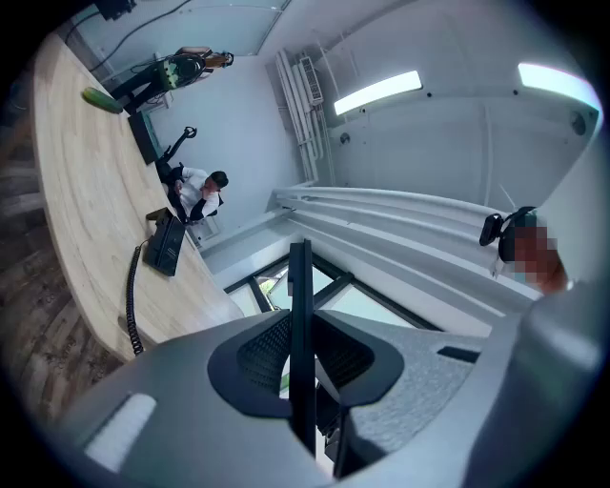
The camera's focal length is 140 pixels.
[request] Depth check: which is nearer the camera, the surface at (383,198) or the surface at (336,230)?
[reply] the surface at (383,198)
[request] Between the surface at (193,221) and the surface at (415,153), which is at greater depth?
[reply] the surface at (415,153)
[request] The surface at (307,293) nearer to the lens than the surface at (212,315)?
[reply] yep
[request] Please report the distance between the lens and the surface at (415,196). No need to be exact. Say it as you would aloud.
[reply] seventy-six centimetres
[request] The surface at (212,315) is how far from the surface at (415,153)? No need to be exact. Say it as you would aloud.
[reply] two hundred fifty-six centimetres
